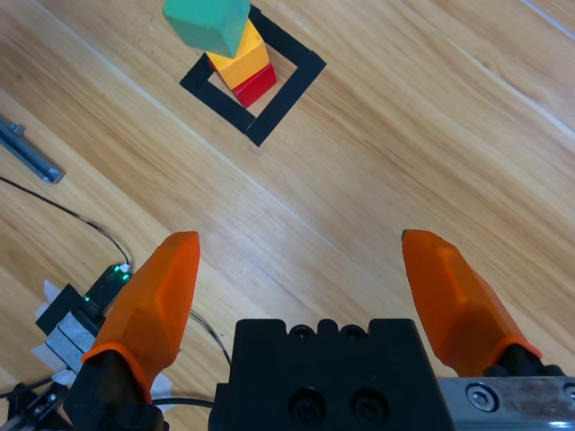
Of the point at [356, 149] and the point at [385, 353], the point at [356, 149] is lower.
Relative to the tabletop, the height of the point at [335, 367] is 264 millimetres.
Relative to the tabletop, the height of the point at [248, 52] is 78 millimetres.
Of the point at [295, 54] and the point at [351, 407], the point at [351, 407] is higher.
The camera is 337 millimetres above the tabletop.
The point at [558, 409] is 263 millimetres above the tabletop.
